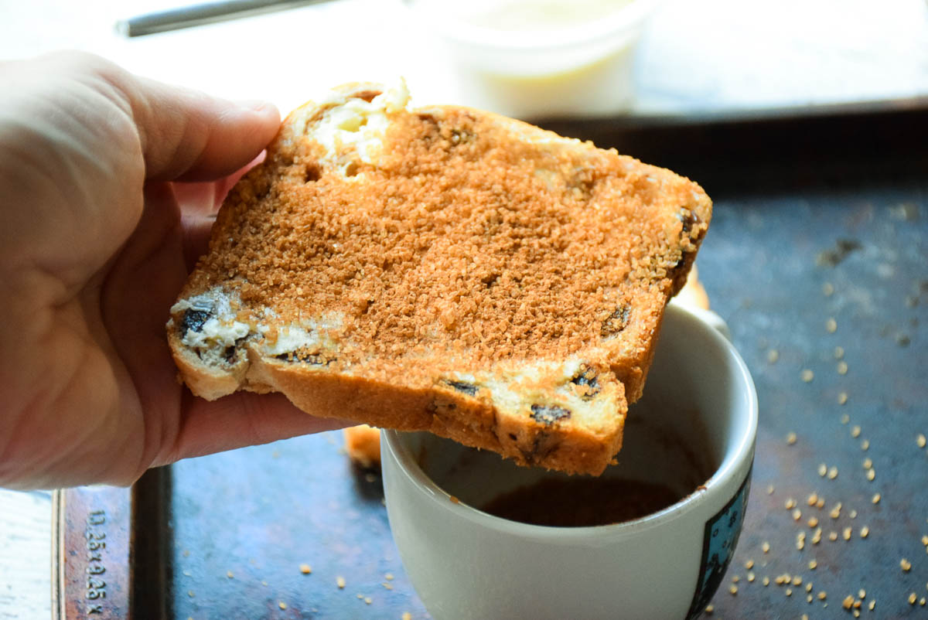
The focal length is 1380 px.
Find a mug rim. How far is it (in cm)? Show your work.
Location: (609, 528)
Opposite edges: (445, 509), (757, 422)
Span in the image = √((757 − 445)² + (509 − 422)²) = 324 px
Actual span ≈ 7.5 cm
Distance = focal length × actual span / span in the image = 1380 × 7.5 / 324 = 31.9 cm
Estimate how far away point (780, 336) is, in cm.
45.6
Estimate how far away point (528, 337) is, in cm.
34.0
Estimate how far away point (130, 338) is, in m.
0.378
